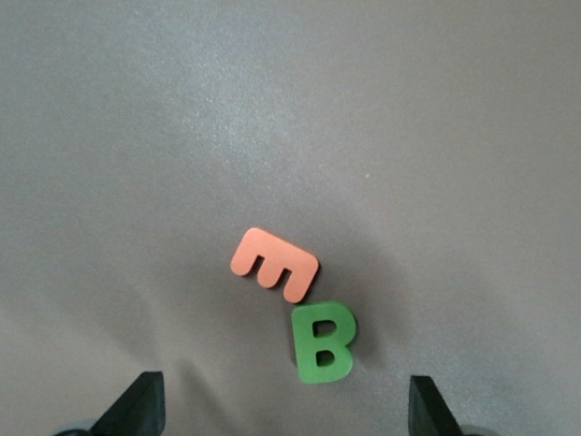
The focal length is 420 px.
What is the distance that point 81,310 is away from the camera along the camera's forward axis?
0.173 meters

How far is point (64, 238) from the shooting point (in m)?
0.174

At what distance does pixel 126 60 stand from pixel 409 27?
116mm

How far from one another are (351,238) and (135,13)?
0.413 ft

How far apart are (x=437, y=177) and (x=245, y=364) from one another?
0.110 m

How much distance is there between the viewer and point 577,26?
16.7 centimetres

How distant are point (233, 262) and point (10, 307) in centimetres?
9.5

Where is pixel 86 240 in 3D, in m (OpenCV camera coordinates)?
(-0.083, 0.009, 0.174)

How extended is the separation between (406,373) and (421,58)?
5.11 inches

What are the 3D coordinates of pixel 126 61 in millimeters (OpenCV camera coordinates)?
(-66, -63, 174)

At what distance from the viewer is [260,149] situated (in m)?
0.171

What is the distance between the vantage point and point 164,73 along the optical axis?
6.82 inches

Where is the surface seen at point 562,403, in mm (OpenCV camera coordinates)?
(115, 78, 165)

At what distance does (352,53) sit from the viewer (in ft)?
0.559

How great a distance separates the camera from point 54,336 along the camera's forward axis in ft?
0.570

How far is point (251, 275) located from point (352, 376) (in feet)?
0.194

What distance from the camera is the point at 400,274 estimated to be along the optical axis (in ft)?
0.553

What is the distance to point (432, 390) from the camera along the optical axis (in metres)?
0.131
